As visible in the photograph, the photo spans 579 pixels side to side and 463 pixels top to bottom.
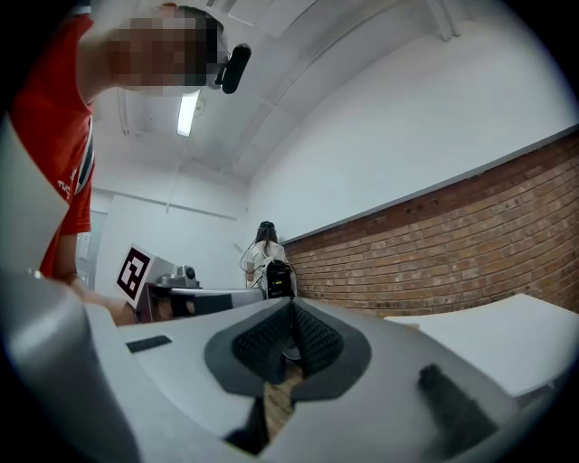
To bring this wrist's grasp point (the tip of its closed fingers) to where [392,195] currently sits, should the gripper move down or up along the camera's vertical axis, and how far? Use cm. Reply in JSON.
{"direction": "up", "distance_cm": 28.4}

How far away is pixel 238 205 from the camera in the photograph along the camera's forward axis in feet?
9.14

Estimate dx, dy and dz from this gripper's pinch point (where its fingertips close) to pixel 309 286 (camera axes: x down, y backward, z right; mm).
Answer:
(518, -1256, 198)

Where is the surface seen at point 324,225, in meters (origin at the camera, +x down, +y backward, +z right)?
(-0.050, -1.172, 0.286)

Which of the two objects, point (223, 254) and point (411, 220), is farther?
point (223, 254)

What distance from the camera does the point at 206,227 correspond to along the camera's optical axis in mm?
2266

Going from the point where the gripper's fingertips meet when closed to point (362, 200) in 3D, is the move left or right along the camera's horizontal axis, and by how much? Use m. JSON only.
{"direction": "right", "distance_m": 0.524}

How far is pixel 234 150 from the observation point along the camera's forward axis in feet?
7.69

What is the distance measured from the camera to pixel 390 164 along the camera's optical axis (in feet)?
2.56

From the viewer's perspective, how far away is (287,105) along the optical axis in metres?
1.57

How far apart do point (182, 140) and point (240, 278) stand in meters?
2.87

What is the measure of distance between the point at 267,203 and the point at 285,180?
51.1 cm

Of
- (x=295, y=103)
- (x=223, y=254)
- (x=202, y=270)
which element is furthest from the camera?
(x=223, y=254)

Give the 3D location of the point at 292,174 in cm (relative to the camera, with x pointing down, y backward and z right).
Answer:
(-74.5, -170.2, 1.6)

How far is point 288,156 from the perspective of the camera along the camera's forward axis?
189.3cm

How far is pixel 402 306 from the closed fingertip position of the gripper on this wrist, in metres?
1.03

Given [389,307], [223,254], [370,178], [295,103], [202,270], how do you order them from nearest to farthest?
[389,307]
[370,178]
[295,103]
[202,270]
[223,254]

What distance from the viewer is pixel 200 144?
2082 mm

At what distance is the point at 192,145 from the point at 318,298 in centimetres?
329.6

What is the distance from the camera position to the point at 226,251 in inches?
93.62

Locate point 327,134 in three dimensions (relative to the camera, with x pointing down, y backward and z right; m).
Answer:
(-1.083, -1.318, 0.396)

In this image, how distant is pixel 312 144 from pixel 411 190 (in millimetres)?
1244

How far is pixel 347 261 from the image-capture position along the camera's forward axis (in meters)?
1.09

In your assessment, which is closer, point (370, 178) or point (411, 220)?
point (411, 220)

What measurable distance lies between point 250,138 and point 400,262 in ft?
8.92

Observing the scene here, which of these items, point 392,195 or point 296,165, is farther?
point 296,165

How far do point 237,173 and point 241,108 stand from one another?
148.0 cm
